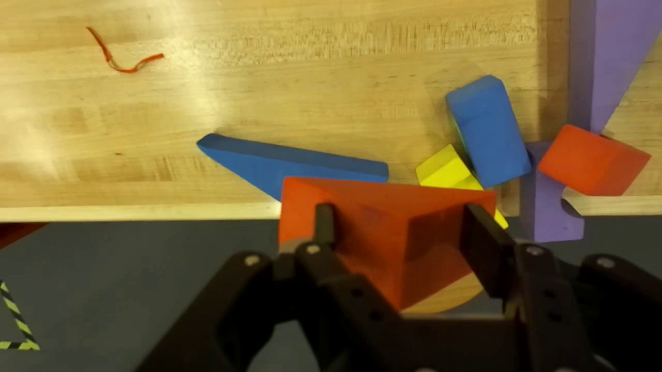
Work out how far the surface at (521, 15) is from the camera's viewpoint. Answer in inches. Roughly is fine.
I'd estimate 11in.

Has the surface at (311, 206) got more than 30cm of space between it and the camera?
Nope

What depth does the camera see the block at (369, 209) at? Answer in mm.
144mm or so.

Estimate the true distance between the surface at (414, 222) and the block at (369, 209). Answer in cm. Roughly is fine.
approx 2cm

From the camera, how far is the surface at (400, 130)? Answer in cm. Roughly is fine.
About 33cm from the camera.

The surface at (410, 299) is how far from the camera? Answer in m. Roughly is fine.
Around 0.14m.

